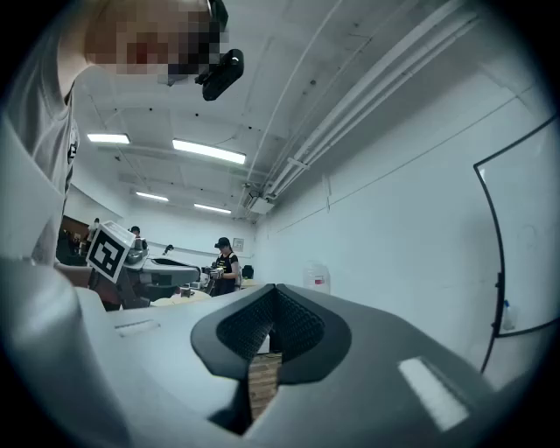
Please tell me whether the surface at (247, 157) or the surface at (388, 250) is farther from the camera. The surface at (247, 157).
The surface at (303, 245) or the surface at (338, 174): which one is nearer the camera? The surface at (338, 174).
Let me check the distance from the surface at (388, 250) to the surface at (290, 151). Approximately 2.32 meters.
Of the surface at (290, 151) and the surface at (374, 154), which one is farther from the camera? The surface at (290, 151).
